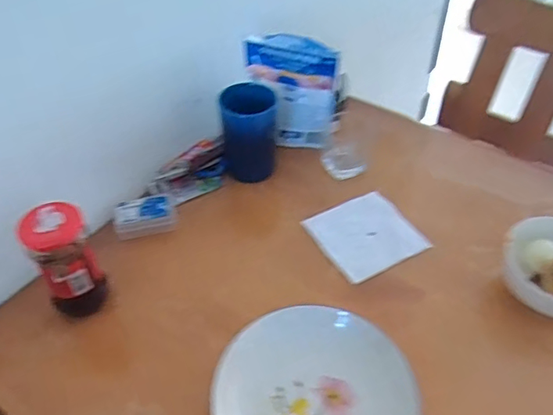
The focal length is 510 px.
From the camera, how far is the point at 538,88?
956 mm

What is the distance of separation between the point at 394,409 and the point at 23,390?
39.2 centimetres

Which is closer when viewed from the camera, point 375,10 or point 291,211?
point 291,211

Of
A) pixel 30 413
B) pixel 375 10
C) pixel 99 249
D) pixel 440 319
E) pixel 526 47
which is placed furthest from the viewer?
pixel 375 10

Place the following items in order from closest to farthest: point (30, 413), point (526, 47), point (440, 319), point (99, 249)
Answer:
point (30, 413) → point (440, 319) → point (99, 249) → point (526, 47)

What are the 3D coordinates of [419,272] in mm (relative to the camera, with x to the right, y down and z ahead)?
(187, 85, 665)

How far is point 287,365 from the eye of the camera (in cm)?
53.4

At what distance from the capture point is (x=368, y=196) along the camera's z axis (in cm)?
74.9

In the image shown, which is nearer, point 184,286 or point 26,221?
point 26,221

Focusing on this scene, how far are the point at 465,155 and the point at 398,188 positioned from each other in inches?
7.44

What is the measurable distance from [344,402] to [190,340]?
0.190 m

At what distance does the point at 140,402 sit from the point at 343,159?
0.459 m

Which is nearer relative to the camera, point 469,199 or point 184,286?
point 184,286

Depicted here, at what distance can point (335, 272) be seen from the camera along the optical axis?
661mm

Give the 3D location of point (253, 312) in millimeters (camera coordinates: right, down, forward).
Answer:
(-28, 128, 624)

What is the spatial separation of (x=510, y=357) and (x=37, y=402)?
0.512 meters

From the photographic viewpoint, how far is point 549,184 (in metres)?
0.798

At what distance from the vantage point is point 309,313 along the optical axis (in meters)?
0.540

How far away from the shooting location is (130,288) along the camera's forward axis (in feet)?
2.117

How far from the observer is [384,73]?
1.833 m

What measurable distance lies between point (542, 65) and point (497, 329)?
1.864ft

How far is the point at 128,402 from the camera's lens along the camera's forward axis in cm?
54.5

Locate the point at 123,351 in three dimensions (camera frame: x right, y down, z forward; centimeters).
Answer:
(-17.6, 16.7, 58.8)
